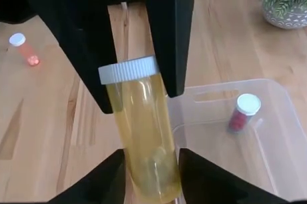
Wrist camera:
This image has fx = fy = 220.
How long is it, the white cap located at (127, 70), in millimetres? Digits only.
24
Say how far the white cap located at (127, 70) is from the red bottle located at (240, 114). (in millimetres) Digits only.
223
